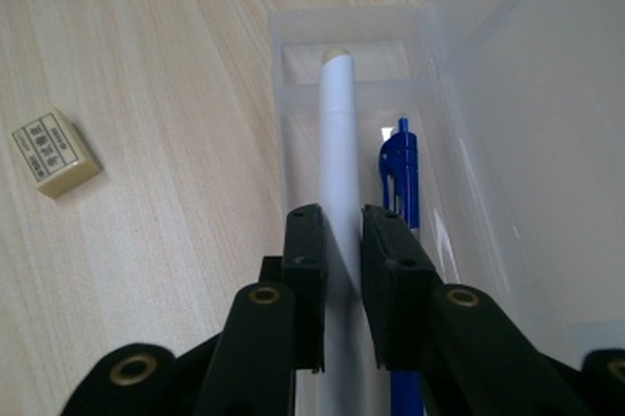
* **object length the eraser located at 54,153 (cm):** 3.3
* **the white pen located at 337,122 or the blue pen located at 401,165 in front:** white pen
